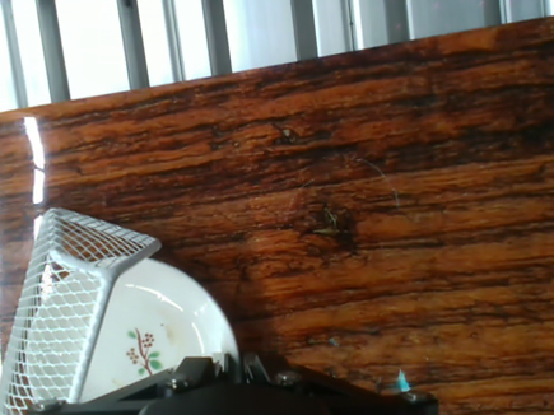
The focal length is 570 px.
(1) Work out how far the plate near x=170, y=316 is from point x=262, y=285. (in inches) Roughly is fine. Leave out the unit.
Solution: 2
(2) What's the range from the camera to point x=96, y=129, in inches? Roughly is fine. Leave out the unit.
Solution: 11
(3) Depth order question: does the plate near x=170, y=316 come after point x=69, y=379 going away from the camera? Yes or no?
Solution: yes
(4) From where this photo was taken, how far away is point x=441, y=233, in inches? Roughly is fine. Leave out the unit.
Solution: 10
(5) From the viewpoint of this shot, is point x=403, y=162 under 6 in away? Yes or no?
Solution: no
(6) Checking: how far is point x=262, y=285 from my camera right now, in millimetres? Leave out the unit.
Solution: 273
